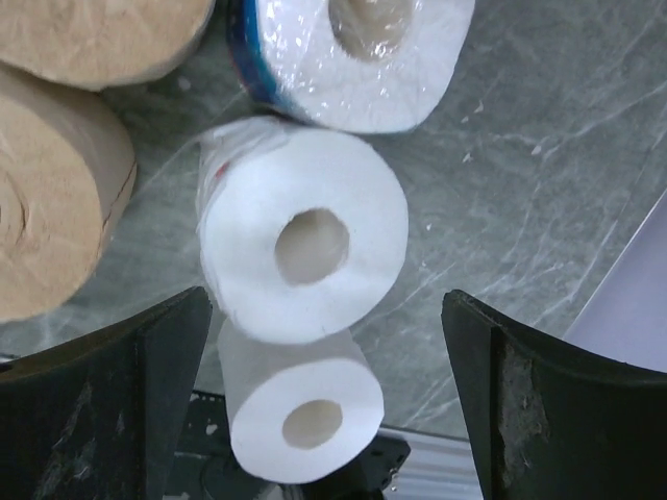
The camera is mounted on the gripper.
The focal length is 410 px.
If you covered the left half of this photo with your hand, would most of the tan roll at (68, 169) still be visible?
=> No.
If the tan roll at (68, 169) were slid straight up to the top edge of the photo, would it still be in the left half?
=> Yes.
